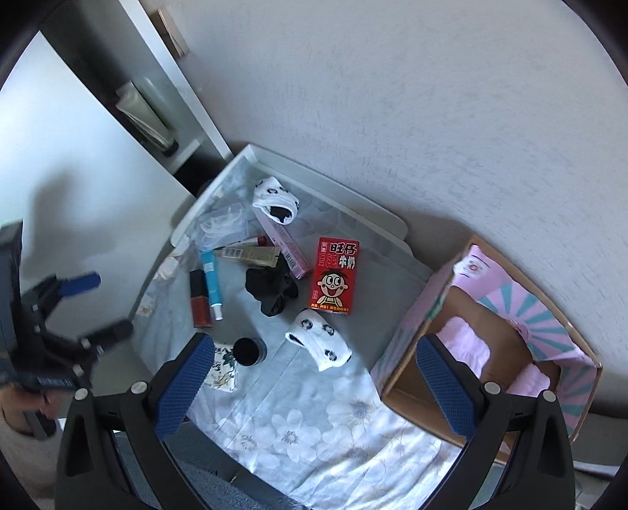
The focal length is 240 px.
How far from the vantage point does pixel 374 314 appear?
0.287 m

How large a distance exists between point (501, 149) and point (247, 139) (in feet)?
1.073

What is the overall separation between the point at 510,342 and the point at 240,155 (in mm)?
480

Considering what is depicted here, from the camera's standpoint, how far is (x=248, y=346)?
0.275 metres

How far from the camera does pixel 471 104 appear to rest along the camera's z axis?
0.320ft

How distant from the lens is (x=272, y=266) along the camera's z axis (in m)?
0.299

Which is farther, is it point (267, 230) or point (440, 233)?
point (267, 230)

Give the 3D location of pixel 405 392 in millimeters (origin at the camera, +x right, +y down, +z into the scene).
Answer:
(113, 153, 248)

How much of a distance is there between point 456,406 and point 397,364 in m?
0.124

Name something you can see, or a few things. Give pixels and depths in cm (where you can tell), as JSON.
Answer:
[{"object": "red nail-polish bottle", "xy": [199, 299], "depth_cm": 31.2}, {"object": "blue tube", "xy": [210, 277], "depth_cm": 32.5}, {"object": "cloth-covered tabletop", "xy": [314, 424], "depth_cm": 25.8}, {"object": "open pink cardboard box", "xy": [408, 325]}, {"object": "red milk carton", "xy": [334, 275], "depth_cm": 27.7}, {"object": "white spotted sock", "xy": [319, 345], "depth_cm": 25.7}]

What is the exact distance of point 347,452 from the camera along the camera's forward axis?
239 millimetres

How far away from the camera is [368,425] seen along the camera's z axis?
247mm

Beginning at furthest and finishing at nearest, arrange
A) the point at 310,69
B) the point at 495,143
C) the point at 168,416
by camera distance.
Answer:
the point at 310,69, the point at 495,143, the point at 168,416

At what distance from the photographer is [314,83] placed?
0.534 feet

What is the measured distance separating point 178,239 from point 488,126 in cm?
40.0

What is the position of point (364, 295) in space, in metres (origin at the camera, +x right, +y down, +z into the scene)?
(0.065, 0.036, 0.296)

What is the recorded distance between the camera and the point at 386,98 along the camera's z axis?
13.8 cm

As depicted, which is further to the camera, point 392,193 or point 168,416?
point 392,193
